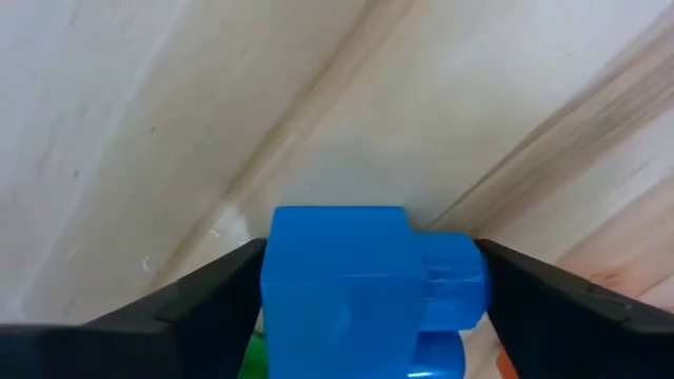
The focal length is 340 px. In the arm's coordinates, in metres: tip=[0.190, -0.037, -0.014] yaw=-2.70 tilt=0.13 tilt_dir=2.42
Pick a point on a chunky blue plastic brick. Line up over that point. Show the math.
Chunky blue plastic brick: pixel (353, 290)
Where the gripper would land: (371, 252)
Offset right in the picture ~ -0.008 m
Offset up in the picture ~ 0.013 m (measured parallel to the ground, though from here the point appears below the landing spot)
Picture right, in the arm's axes = (cos(yaw), sin(yaw)) = (cos(-2.70), sin(-2.70)) = (-0.904, -0.427)
Picture up, in the arm's axes = (-sin(yaw), cos(yaw)) = (0.427, -0.904)
Move = offset right * picture right + offset up * picture up = -0.008 * (-0.904, -0.427) + 0.013 * (0.427, -0.904) = (0.013, -0.008) m
Goal = tip + move = (0.190, -0.037) + (0.013, -0.008) = (0.203, -0.045) m
Distance to move = sqrt(0.013**2 + (-0.008)**2) = 0.015 m
Lined up before the move (within 0.02 m)? 0.015 < 0.02, so yes
